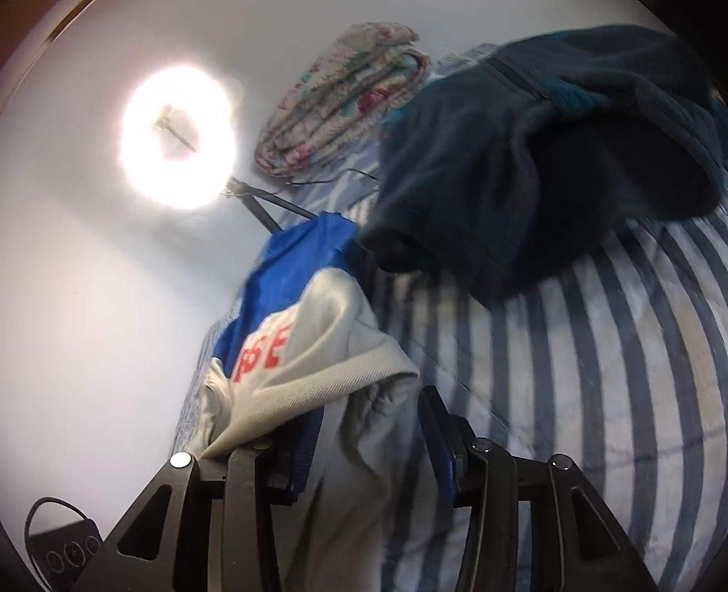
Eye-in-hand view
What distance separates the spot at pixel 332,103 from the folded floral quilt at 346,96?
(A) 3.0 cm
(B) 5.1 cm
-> B
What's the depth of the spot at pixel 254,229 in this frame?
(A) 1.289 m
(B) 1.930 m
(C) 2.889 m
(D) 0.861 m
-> D
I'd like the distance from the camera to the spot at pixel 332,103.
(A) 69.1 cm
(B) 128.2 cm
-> A
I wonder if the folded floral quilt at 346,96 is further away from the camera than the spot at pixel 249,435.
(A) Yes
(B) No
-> A
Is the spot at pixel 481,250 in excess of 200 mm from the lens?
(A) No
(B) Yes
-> A
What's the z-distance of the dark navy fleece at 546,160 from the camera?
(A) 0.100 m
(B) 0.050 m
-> A
